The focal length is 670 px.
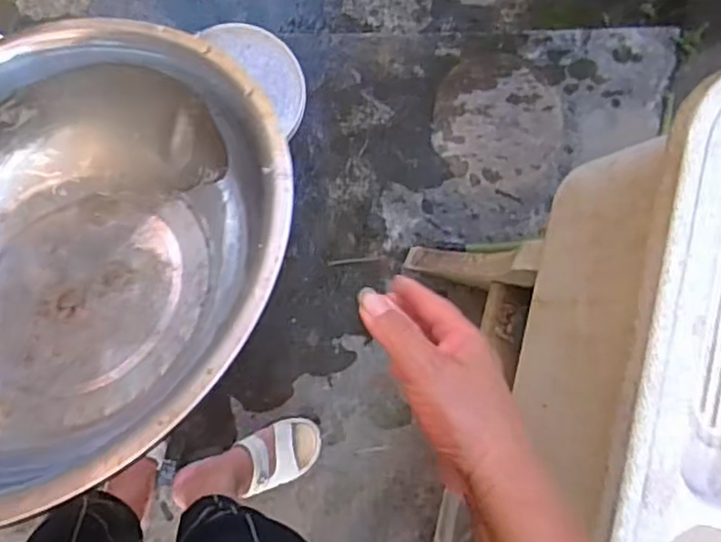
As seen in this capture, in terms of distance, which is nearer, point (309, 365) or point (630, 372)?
point (630, 372)

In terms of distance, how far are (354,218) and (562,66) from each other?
20.87 inches

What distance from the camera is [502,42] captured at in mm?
1321

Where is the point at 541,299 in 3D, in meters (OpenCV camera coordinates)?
(0.187, 0.027, 0.742)

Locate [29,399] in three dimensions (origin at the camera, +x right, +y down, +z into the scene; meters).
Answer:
(-0.266, 0.103, 0.522)

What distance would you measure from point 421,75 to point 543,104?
0.835ft

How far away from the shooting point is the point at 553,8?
1517mm

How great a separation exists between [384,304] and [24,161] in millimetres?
399

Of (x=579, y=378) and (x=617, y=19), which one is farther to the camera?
(x=617, y=19)

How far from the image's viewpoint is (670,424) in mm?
533

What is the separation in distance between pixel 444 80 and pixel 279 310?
0.545 meters

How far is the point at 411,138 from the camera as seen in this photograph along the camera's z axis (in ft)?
4.148

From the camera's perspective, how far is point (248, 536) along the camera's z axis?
29.82 inches

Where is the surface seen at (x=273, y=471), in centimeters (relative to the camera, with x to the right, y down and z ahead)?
(-15.0, 33.1, 115.3)

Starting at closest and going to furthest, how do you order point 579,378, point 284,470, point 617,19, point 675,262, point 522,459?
point 522,459 → point 675,262 → point 579,378 → point 284,470 → point 617,19

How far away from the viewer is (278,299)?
1.213 m

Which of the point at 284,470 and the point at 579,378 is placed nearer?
the point at 579,378

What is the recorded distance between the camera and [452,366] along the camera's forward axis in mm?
366

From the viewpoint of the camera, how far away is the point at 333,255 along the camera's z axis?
4.033ft

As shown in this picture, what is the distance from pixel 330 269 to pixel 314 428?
0.279 m

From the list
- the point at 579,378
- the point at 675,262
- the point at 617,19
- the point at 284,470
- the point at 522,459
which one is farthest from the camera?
the point at 617,19

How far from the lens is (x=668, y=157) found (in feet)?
1.812

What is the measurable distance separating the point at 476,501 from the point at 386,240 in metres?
0.916
